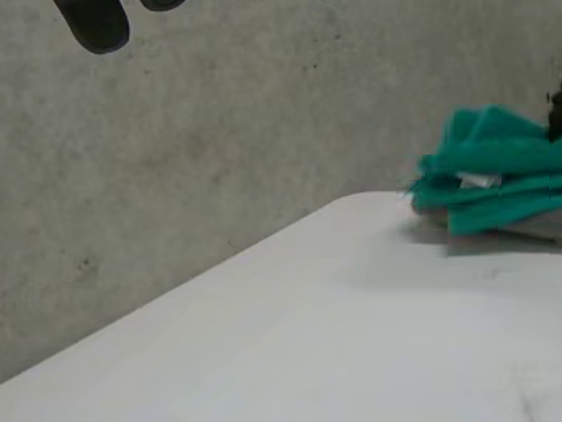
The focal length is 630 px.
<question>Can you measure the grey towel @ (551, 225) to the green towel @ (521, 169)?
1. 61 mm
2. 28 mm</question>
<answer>1. 61 mm</answer>
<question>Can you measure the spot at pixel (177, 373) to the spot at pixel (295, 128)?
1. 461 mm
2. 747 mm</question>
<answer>1. 461 mm</answer>
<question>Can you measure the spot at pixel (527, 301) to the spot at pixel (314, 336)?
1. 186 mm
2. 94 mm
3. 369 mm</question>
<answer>1. 186 mm</answer>
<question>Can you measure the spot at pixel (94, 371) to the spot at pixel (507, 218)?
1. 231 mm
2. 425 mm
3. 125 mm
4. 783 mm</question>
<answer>2. 425 mm</answer>
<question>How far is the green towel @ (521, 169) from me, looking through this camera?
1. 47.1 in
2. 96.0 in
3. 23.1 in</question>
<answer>3. 23.1 in</answer>
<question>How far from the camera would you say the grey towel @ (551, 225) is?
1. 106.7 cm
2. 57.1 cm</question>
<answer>2. 57.1 cm</answer>
